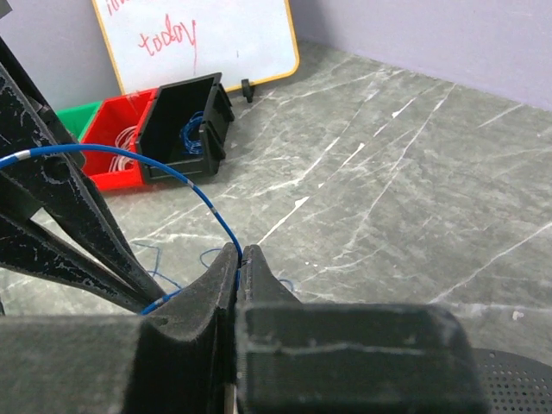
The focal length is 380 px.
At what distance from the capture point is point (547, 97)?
0.467m

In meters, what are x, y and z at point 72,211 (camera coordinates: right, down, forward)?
(-0.071, 0.002, 0.127)

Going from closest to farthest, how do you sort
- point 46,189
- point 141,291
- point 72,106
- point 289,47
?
1. point 46,189
2. point 141,291
3. point 289,47
4. point 72,106

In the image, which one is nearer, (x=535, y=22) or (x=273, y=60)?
(x=535, y=22)

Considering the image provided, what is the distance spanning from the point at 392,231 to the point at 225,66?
42.1 centimetres

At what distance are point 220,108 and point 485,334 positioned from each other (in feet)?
1.541

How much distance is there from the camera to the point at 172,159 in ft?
2.063

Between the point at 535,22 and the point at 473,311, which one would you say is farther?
the point at 535,22

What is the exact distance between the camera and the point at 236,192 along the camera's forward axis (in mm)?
548

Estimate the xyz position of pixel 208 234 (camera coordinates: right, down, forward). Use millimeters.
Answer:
(-95, 38, 517)

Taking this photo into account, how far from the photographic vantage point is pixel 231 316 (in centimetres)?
7.9

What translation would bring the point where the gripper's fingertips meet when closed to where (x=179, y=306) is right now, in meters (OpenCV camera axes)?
(-0.009, 0.004, -0.067)

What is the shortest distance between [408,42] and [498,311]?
0.406 m

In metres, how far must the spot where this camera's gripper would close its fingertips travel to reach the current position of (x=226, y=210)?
0.387

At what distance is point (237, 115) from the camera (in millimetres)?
660

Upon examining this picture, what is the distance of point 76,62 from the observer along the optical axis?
2.341 ft

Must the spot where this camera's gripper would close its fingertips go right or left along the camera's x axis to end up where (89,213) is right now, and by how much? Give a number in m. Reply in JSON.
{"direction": "left", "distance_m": 0.054}

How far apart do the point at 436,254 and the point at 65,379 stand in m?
0.423

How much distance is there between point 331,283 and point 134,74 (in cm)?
54.7

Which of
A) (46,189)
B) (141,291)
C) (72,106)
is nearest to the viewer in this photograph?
(46,189)

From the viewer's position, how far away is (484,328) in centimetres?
35.2

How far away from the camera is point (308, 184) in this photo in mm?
517

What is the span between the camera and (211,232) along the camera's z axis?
0.516 meters

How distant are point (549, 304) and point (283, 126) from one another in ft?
1.349

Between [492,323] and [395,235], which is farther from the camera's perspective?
[395,235]

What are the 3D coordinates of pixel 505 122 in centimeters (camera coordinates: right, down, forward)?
(28.9, -10.6, 48.1)

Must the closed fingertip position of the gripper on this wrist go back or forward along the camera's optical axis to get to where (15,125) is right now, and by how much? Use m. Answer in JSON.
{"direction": "back", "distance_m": 0.046}
